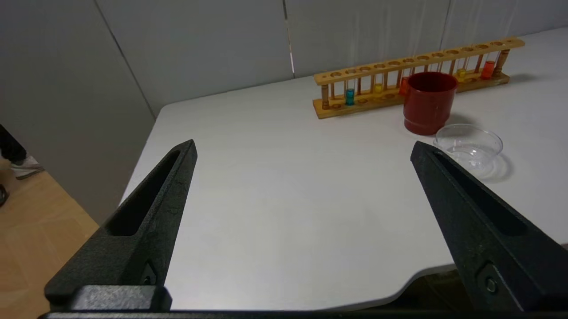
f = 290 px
Depth check: which is nearer the camera, point [129, 247] or point [55, 49]?
Answer: point [129, 247]
Which is at a greater distance from the camera, point [218, 212] or point [274, 48]?
Answer: point [274, 48]
Need the farther of point [195, 49] and point [402, 278] from the camera.
Answer: point [195, 49]
What is the distance between the camera and point [354, 290], in m?
Answer: 0.333
Using depth, how far is point [274, 48] from point [129, 247], in m?
Answer: 0.725
